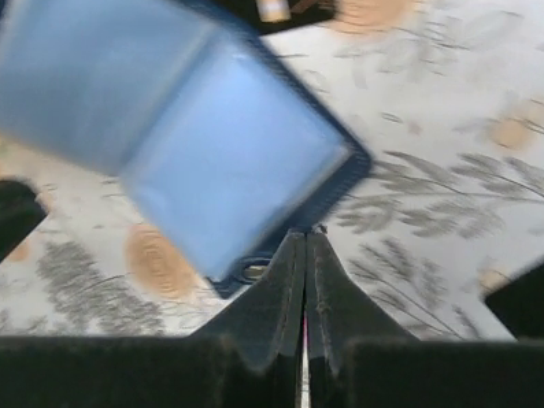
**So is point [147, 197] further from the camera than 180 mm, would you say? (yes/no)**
yes

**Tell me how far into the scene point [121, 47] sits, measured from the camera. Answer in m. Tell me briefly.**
Measured from the camera, point [121, 47] is 0.196 m away.

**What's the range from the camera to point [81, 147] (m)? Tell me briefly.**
From the viewpoint of this photo, point [81, 147] is 0.228 m away.

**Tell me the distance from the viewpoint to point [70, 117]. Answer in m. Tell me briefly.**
From the viewpoint of this photo, point [70, 117] is 0.212 m away.

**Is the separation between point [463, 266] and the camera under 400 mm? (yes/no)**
yes

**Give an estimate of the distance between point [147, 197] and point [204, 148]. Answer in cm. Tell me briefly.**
The vector from point [147, 197] to point [204, 148] has a length of 4.2 cm.

